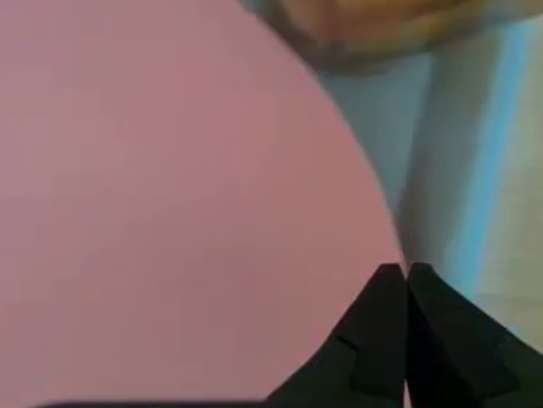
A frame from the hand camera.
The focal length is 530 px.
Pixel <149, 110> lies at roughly fifteen centimetres from the camera.
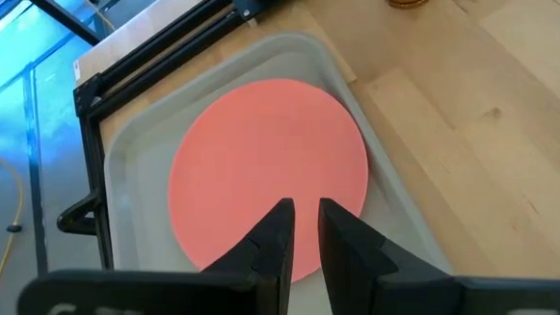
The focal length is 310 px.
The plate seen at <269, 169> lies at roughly thirty-eight centimetres from the camera.
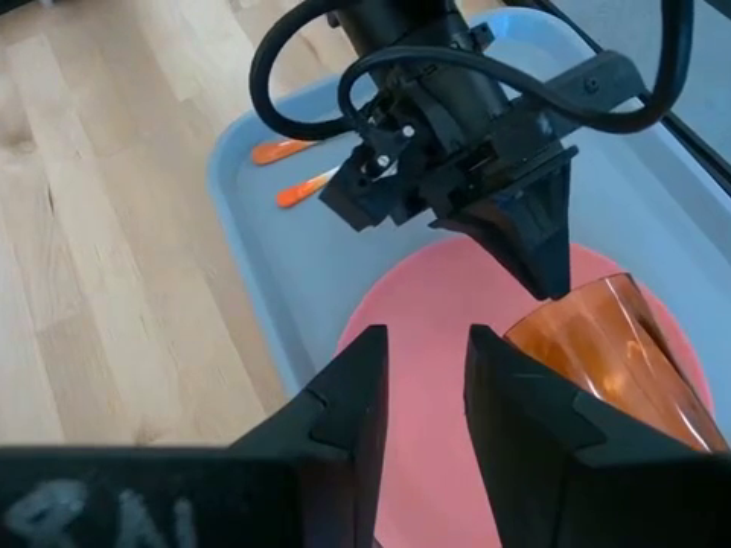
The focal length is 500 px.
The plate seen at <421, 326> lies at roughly thirty-seven centimetres from the camera.
